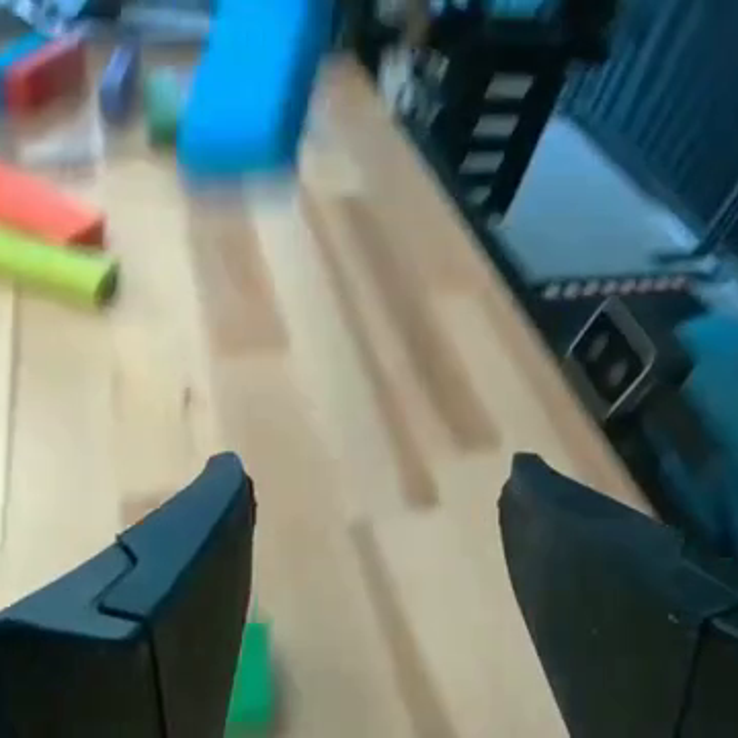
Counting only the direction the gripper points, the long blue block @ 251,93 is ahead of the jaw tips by 5.6 cm.
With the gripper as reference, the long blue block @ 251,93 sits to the left.
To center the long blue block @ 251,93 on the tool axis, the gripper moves 2.4 cm to the left and 6.4 cm up.
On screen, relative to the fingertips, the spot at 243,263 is higher.
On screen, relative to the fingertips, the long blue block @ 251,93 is higher.
